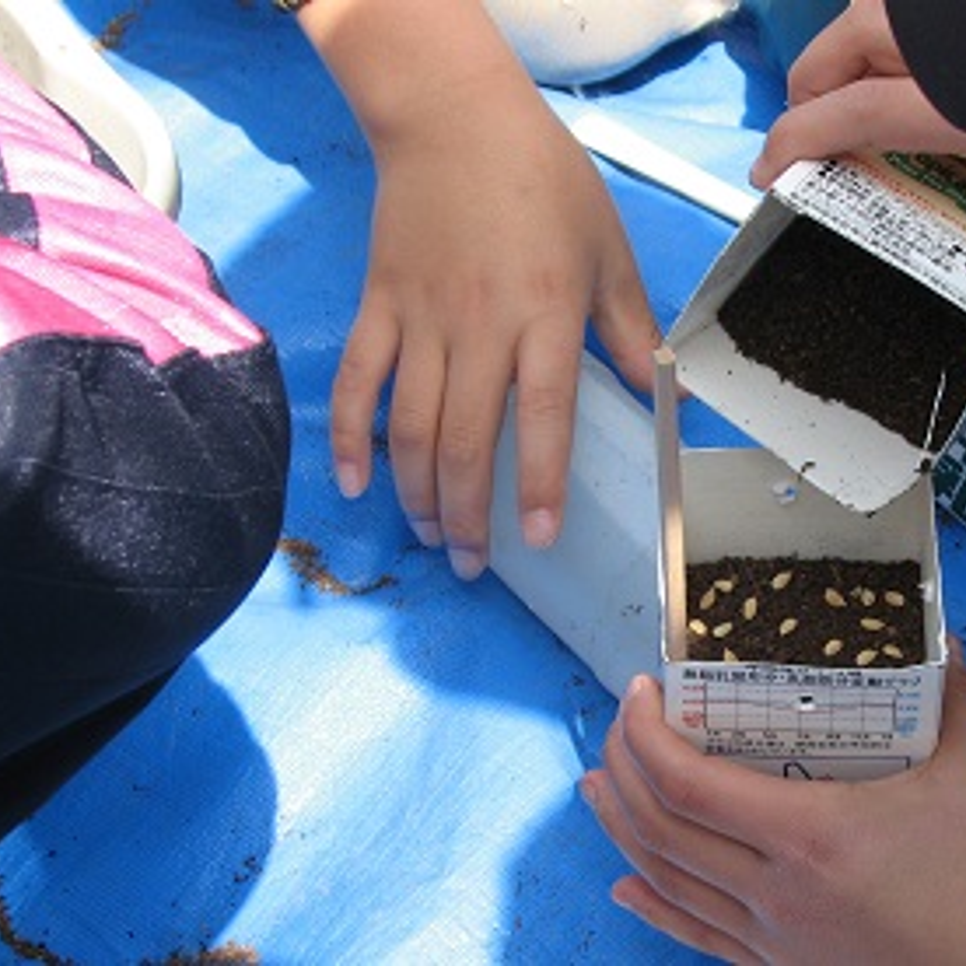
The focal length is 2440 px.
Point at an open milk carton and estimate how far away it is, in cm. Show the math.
Pixel: (785, 610)
Edges: (659, 351), (890, 771)
Size in pixels = sqrt((890 - 659)**2 + (771 - 351)**2) = 479 px
Physical size ~ 12.7 cm
Depth = focal length * physical size / size in pixels = 2440 * 12.7 / 479 = 64.7 cm
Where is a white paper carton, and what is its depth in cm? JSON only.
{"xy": [911, 243], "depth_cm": 64.1}
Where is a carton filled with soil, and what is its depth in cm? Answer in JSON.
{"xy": [866, 316], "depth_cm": 67.9}
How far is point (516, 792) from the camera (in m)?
0.735
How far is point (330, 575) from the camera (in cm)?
77.5
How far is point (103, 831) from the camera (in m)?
0.709
